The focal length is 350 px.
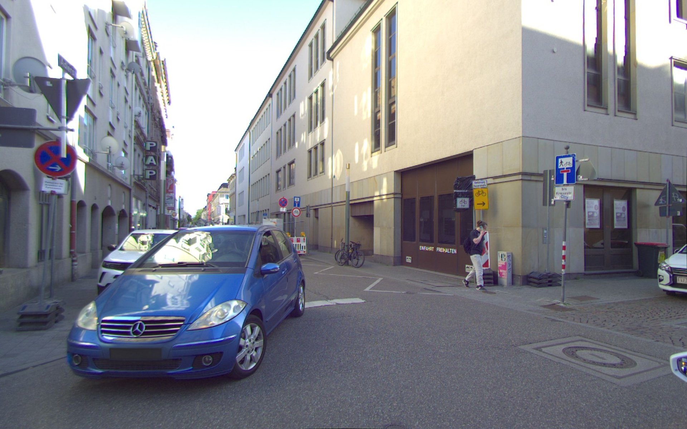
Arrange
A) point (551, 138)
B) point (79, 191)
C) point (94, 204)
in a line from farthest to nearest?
point (94, 204)
point (79, 191)
point (551, 138)

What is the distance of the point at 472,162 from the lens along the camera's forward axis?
11169 mm

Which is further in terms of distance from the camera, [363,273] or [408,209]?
[408,209]

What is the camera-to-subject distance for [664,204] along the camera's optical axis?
11309 mm

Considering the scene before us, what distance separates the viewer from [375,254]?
1710cm

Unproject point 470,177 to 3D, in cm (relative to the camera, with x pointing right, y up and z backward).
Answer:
(376, 114, -1063)

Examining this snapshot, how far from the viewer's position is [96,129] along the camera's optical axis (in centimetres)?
1302

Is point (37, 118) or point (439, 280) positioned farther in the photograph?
point (439, 280)

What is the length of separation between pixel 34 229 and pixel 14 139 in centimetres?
345

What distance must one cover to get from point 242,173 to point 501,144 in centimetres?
5596

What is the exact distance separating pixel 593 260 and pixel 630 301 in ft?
12.1

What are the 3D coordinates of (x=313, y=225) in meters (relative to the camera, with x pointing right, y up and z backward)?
(-2.41, -0.57, -26.17)

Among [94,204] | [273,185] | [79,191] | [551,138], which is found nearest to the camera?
[551,138]

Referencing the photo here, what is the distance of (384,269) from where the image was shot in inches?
529

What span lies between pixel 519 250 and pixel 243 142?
56.2 meters

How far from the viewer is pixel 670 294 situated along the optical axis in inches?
333

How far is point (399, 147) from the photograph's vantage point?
1527 cm

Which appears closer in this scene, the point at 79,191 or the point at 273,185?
the point at 79,191

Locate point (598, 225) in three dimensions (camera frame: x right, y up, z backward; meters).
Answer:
(7.93, -0.24, -11.08)

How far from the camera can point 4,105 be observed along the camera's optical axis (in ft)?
20.3

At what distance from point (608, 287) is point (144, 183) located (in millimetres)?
25710

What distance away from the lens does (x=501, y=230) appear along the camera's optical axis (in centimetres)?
1028

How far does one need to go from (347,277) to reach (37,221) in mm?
8019
